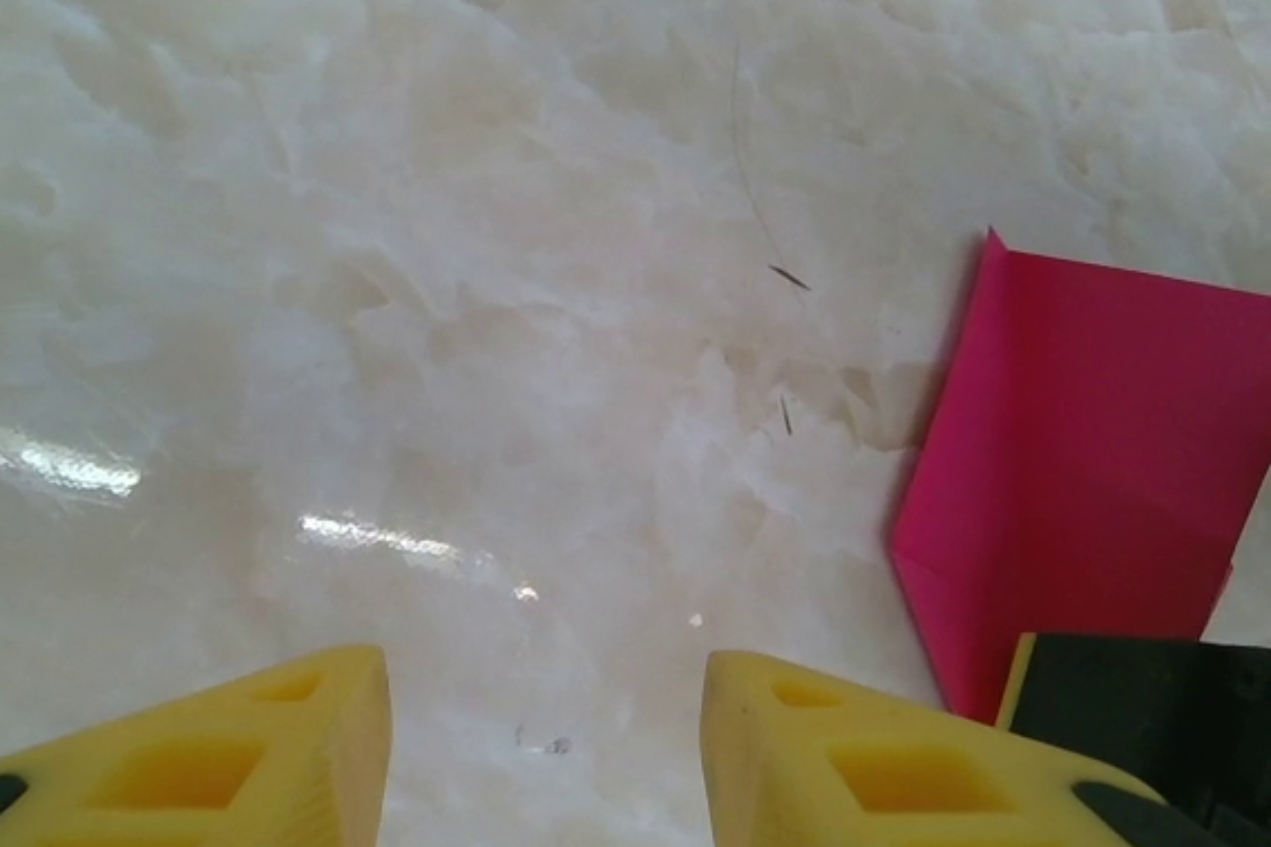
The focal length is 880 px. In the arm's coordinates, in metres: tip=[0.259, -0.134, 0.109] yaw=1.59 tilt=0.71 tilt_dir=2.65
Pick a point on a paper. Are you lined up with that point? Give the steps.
Paper: at (1080, 497)
Where the gripper would land, going straight down: (362, 596)
Gap right in the image ≈ 0.187 m
Gap up in the image ≈ 0.021 m
Image right, in the arm's axes = (cos(yaw), sin(yaw)) = (cos(1.59), sin(1.59)) = (-0.019, 1.000)
Image up, in the arm's axes = (-sin(yaw), cos(yaw)) = (-1.000, -0.019)
Move = gap right * image right + gap up * image up = 0.187 * (-0.019, 1.000) + 0.021 * (-1.000, -0.019) = (-0.025, 0.187) m
Goal = tip + move = (0.259, -0.134) + (-0.025, 0.187) = (0.234, 0.053) m
Length of the move = sqrt((-0.025)^2 + 0.187^2) = 0.189 m
Lined up (within 0.02 m)? 0.189 >= 0.02, so no
